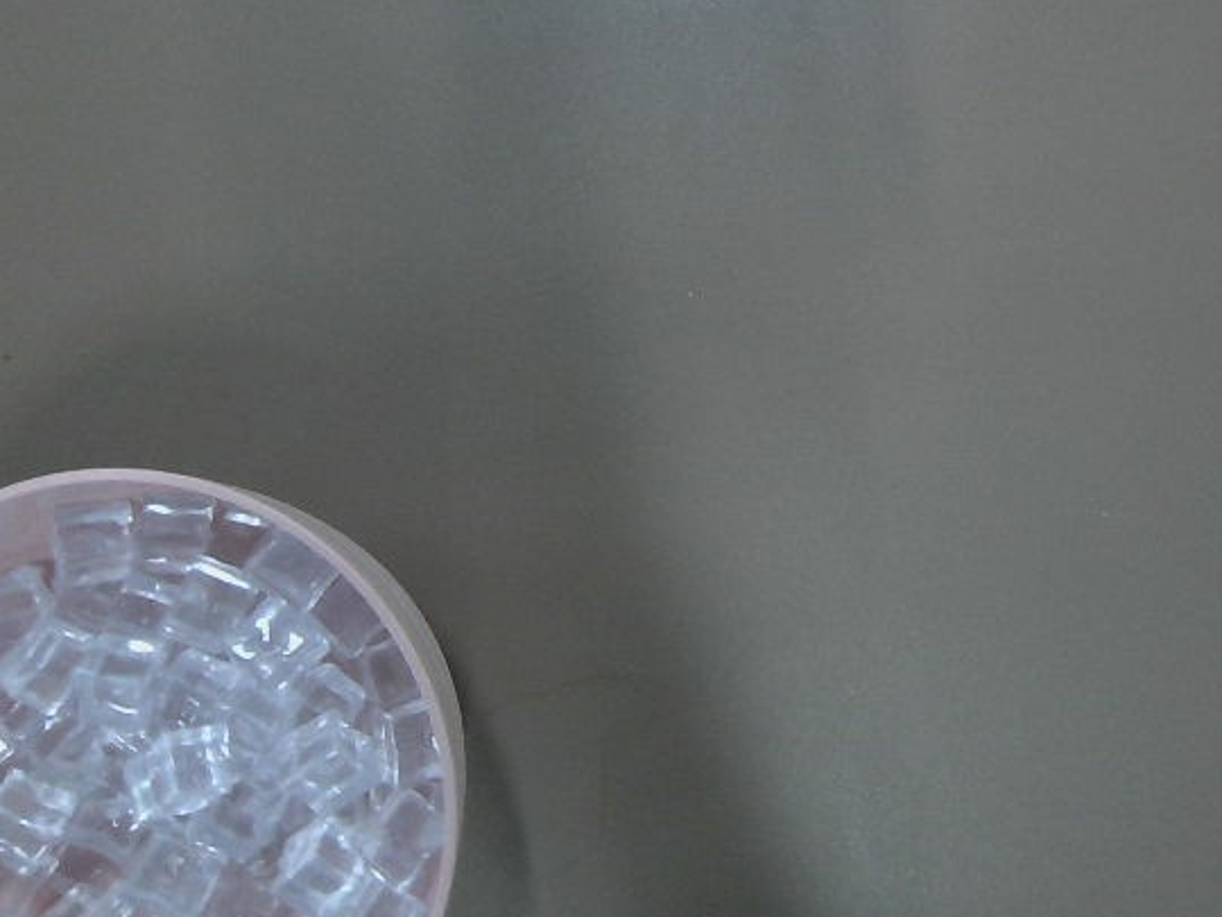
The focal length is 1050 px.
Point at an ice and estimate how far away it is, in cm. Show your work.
Position in the image: (177, 775)
Edges: (173, 733), (185, 813)
Size in the image = √((185 − 173)² + (813 − 733)²) = 81 px
Physical size ≈ 2.5 cm
Distance from the camera = focal length × physical size ÷ size in the image = 1050 × 2.5 ÷ 81 = 32.4 cm
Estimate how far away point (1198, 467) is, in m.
0.389
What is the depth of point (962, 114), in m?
0.392
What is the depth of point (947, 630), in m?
0.392
